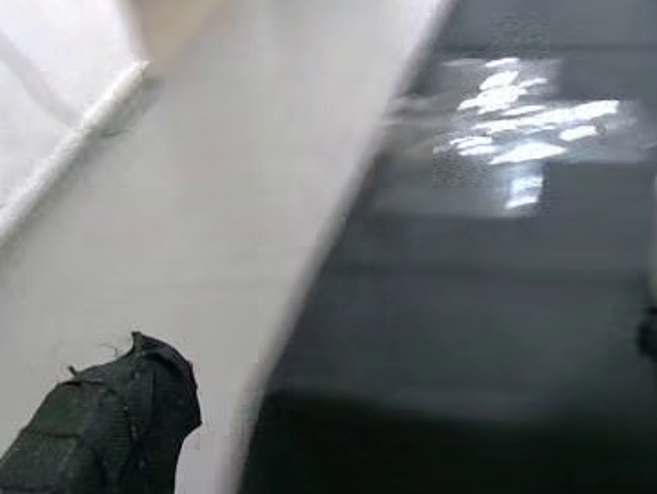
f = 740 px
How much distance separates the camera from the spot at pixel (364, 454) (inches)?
7.8 in
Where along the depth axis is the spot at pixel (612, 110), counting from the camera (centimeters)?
31.8 cm
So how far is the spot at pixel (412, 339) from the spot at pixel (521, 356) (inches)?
1.3 in
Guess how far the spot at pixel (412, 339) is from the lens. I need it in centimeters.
22.1 cm
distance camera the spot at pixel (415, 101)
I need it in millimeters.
352 mm
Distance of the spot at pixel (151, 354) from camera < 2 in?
No
